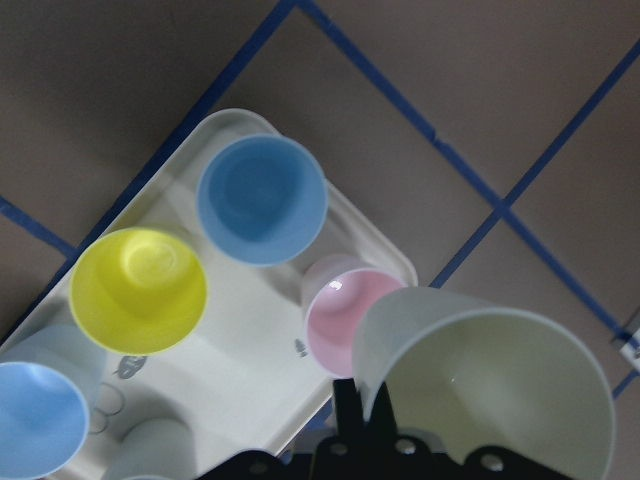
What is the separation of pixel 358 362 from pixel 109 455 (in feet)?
0.957

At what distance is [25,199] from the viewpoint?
0.326m

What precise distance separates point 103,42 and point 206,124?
3.43 inches

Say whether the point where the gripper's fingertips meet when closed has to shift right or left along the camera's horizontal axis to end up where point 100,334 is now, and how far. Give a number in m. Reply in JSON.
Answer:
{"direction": "left", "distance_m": 0.148}

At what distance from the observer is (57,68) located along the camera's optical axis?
0.317m

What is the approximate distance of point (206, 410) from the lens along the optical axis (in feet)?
1.212

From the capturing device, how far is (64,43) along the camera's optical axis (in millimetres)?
316

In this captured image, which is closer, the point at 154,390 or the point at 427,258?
the point at 154,390

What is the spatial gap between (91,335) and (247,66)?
0.215m

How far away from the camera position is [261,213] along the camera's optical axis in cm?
33.8

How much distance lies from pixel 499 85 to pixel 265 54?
0.660ft

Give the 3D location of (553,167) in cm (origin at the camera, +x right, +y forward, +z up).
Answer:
(21.1, 42.5, 6.6)

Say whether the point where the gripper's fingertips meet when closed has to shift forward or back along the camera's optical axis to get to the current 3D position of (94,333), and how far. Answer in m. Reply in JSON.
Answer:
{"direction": "forward", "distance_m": 0.116}

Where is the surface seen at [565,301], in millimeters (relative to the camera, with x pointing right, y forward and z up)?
(237, 455, -61)

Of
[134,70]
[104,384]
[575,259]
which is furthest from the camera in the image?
[575,259]

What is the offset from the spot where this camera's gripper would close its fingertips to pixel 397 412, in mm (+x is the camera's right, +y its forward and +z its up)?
(20, 43, -18)

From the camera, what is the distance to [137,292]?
0.326 meters

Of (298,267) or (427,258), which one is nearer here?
(298,267)

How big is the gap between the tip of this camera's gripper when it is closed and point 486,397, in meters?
0.073

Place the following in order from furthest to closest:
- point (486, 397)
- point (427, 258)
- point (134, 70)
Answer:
point (427, 258)
point (134, 70)
point (486, 397)

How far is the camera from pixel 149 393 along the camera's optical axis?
0.362m

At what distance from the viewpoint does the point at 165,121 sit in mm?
341

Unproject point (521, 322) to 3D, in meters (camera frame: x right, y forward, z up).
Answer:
(0.077, 0.180, -0.032)

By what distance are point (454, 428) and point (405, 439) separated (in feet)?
0.318

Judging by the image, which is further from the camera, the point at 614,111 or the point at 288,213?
the point at 614,111

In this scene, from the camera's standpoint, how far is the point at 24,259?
0.332 m

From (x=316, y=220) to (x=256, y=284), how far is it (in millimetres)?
94
